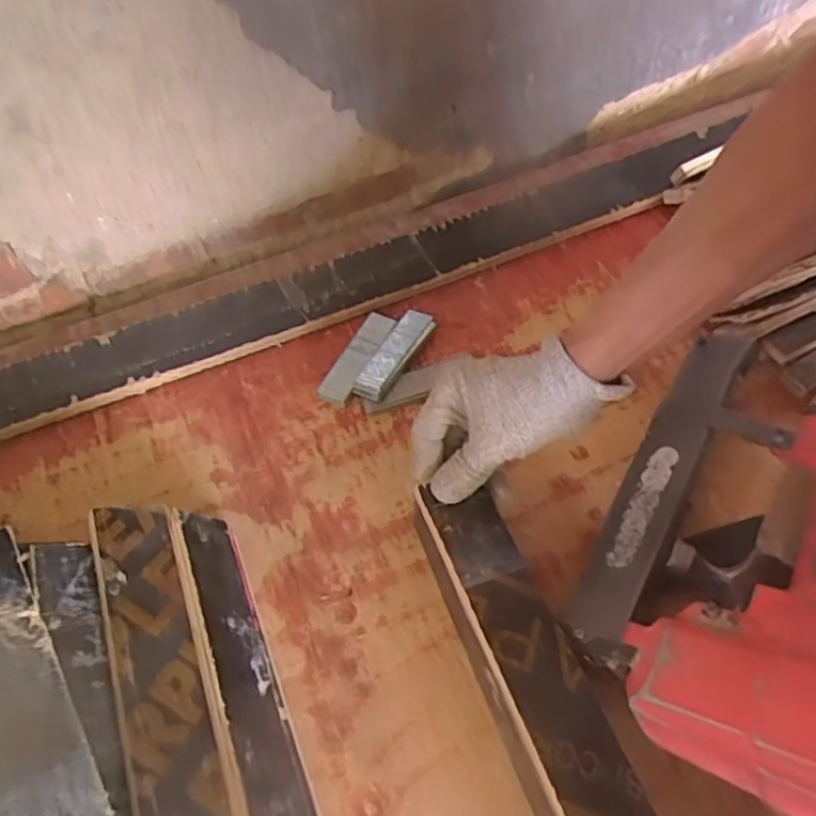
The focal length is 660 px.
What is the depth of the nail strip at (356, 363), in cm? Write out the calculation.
Edges: (383, 315), (328, 402)
True span ≈ 9.1 cm
Span in pixels = √((383 - 328)² + (402 - 315)²) = 103 px
Depth = focal length × true span / span in pixels = 660 × 9.1 / 103 = 58.3 cm
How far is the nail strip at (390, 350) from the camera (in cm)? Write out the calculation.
Edges: (425, 313), (361, 398)
True span ≈ 9.3 cm
Span in pixels = √((425 - 361)² + (398 - 313)²) = 106 px
Depth = focal length × true span / span in pixels = 660 × 9.3 / 106 = 57.9 cm
